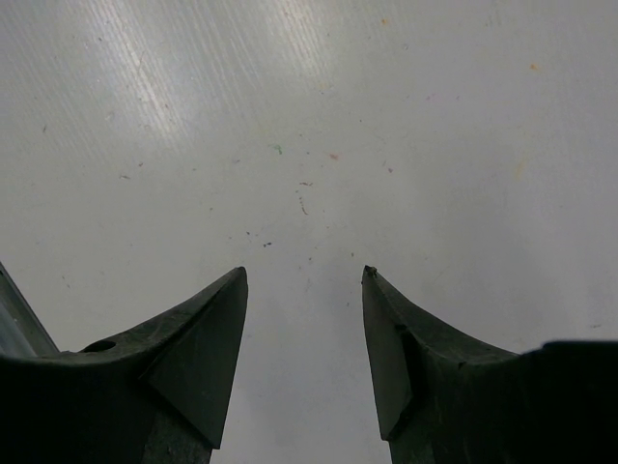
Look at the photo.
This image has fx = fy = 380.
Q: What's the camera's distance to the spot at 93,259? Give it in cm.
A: It's 27.2 centimetres away.
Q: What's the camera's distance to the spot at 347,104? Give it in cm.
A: It's 25.9 centimetres away.
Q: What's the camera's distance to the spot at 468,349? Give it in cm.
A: It's 7.3 centimetres away.
